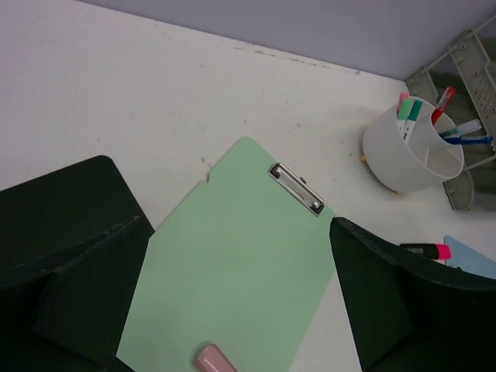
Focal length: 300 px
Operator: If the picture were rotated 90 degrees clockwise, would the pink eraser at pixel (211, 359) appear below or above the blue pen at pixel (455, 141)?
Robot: above
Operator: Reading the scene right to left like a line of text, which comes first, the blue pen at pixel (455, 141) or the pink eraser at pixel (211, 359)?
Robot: the blue pen
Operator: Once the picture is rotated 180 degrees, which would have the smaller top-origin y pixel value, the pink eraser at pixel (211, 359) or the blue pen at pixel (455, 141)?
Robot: the pink eraser
